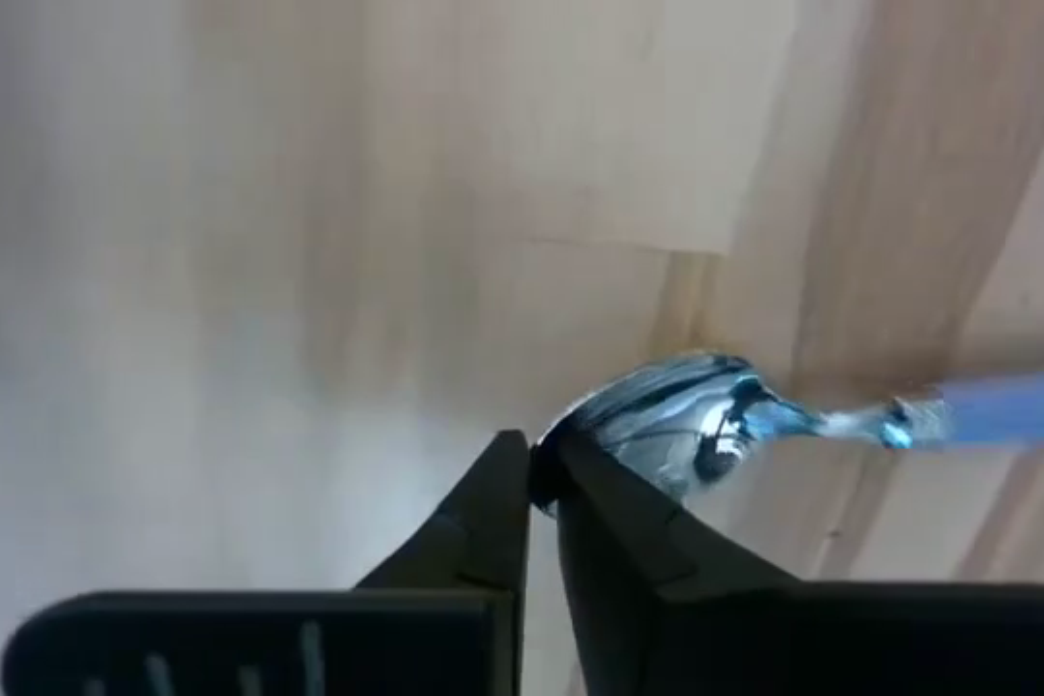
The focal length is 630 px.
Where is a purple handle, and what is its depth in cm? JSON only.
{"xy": [1031, 406], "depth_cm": 12.4}
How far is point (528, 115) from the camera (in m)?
0.09
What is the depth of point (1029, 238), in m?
0.12
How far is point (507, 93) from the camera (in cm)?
9.0
